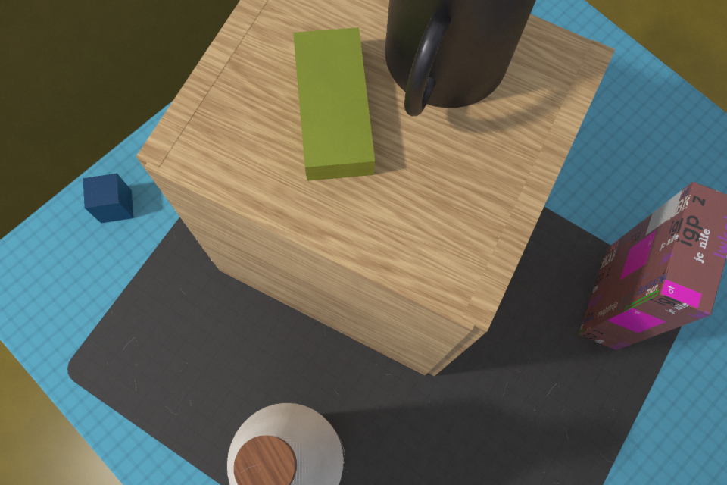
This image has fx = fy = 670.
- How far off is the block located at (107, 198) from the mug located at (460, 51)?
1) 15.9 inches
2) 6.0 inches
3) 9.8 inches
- 1
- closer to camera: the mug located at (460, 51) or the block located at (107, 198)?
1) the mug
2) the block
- 1
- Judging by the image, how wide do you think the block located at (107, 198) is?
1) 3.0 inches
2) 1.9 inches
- 2
